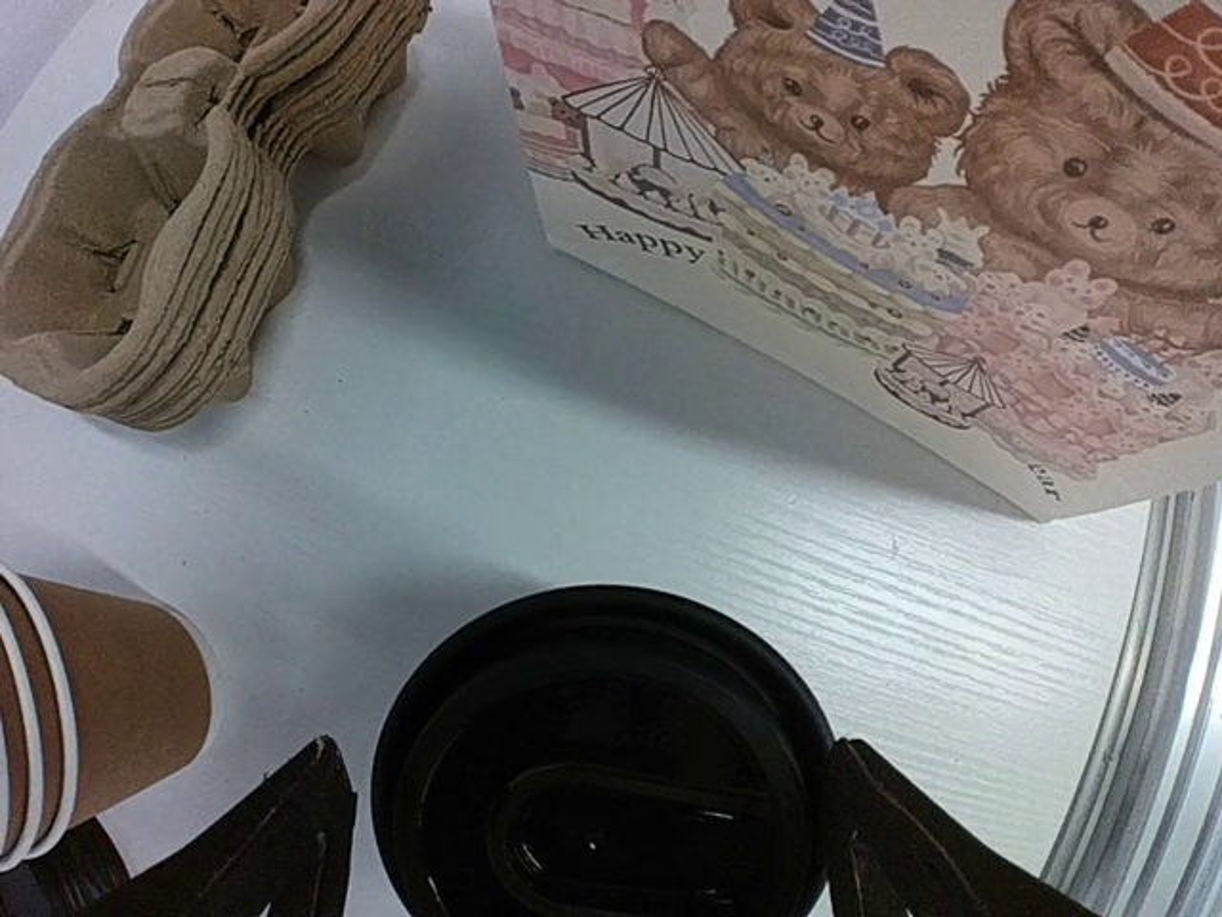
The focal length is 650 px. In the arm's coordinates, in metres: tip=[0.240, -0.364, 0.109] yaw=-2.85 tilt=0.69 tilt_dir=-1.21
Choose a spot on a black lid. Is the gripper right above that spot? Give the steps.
Black lid: at (602, 755)
Spot straight below the gripper: (591, 780)
Error right in the picture ≈ 0.001 m
Error up in the picture ≈ 0.004 m
Picture right, in the arm's axes = (cos(yaw), sin(yaw)) = (cos(-2.85), sin(-2.85)) = (-0.958, -0.287)
Picture up, in the arm's axes = (-sin(yaw), cos(yaw)) = (0.287, -0.958)
Move = error right × picture right + error up × picture up = 0.001 × (-0.958, -0.287) + 0.004 × (0.287, -0.958) = (0.000, -0.004) m
Target = tip + move = (0.240, -0.364) + (0.000, -0.004) = (0.240, -0.368) m
Distance to move = √(0.000² + (-0.004)²) = 0.004 m
Lined up (within 0.02 m)? 0.004 < 0.02, so yes
